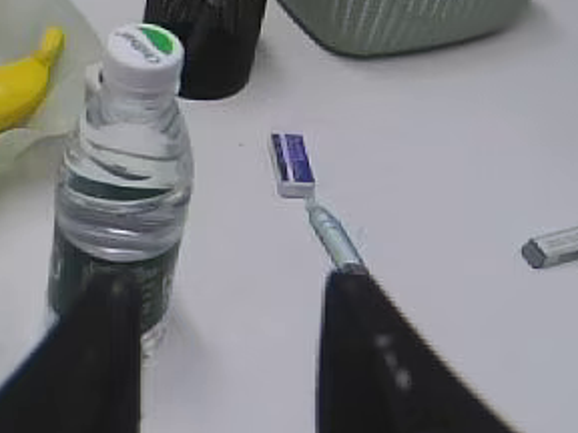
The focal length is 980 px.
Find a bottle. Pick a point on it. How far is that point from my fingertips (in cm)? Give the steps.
Where the fingertips would meet: at (230, 366), depth ≈ 12.0 cm
Bottle: at (123, 197), depth ≈ 40.9 cm
Forward = object depth − fingertip depth = 40.9 − 12.0 = 28.9 cm
Right of the fingertips ≈ -3.8 cm
Down from the fingertips ≈ 1.5 cm
Straight-line distance = √(forward² + right² + down²) = √(28.9² + (-3.8)² + 1.5²) = 29.2 cm
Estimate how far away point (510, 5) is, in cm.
73.9
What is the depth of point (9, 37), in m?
0.636
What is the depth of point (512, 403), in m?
0.485
